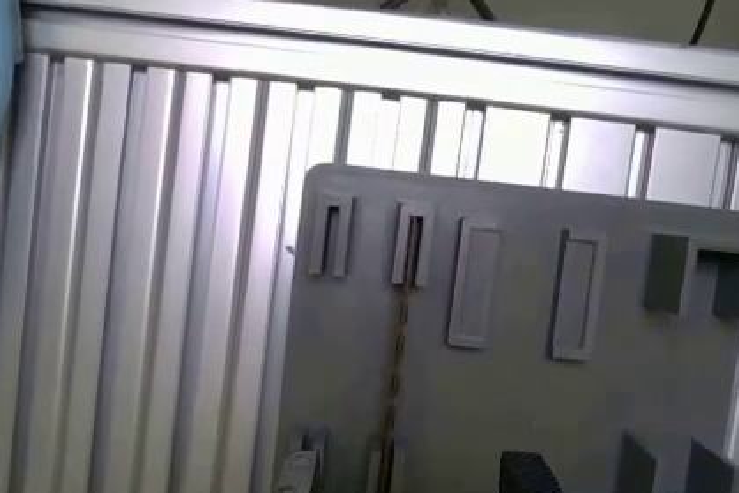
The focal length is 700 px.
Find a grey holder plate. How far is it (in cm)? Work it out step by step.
Pixel: (577, 317)
Opposite edges: (282, 386), (721, 438)
Span in the image = sqrt((721 - 282)^2 + (438 - 386)^2) = 442 px
Real span ≈ 20.5 cm
Depth = focal length * real span / span in the image = 700 * 20.5 / 442 = 32.5 cm
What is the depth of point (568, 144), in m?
0.322
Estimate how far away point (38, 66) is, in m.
0.327
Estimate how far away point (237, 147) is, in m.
0.328
